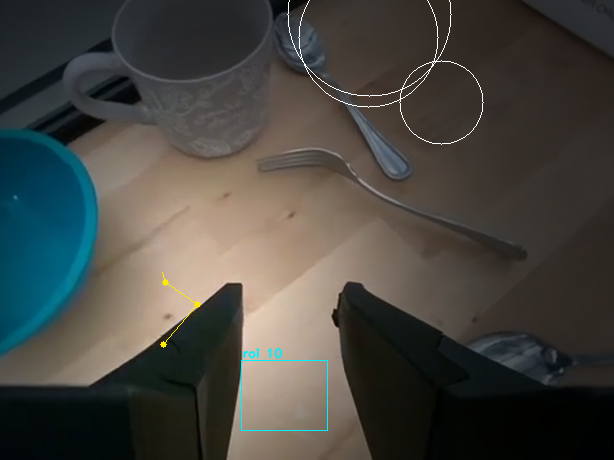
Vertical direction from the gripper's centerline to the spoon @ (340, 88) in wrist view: Up.
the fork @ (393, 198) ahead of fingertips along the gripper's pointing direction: 194 mm.
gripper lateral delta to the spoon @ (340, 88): 59 mm right.
